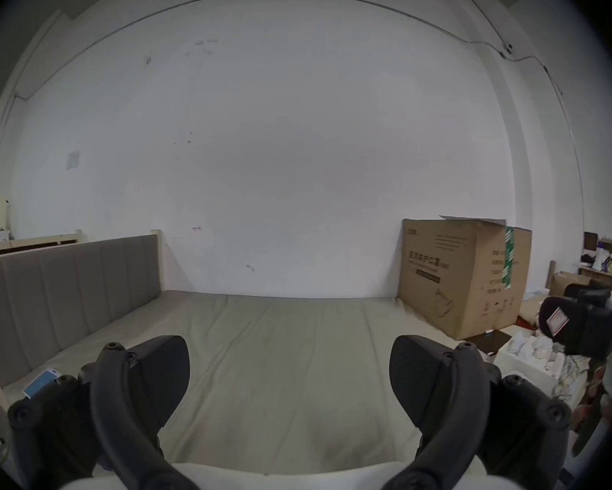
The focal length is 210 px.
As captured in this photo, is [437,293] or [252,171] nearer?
[437,293]

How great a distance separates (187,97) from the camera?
1009 millimetres

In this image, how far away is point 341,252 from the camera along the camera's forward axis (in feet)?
3.964

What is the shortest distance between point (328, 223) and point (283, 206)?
270mm

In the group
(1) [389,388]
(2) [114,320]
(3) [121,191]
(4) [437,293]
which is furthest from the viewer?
(3) [121,191]

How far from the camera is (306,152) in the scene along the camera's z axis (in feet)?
3.700

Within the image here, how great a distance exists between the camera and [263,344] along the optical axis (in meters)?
0.672

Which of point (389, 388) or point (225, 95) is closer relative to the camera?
point (389, 388)

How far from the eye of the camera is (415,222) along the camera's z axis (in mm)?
1105

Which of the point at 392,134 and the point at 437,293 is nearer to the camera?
the point at 437,293

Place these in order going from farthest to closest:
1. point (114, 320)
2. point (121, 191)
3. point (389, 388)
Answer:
point (121, 191)
point (114, 320)
point (389, 388)

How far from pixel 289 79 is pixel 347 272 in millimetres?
1285

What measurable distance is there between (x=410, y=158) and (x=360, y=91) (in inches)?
21.66

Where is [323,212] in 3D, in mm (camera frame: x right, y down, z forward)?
(103, -182, 1175)

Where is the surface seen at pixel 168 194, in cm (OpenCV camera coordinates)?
(-84.1, -31.4, 107.4)

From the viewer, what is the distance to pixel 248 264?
1165 millimetres

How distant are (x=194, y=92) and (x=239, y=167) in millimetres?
675

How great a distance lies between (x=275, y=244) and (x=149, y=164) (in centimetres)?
100.0

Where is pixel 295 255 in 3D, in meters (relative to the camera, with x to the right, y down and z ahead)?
(-0.060, 0.057, 1.184)

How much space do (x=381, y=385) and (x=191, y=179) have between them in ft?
4.373

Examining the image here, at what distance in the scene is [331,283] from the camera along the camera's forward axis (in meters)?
1.219

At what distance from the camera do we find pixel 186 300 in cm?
98.2

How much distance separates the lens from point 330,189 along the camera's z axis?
3.821 ft
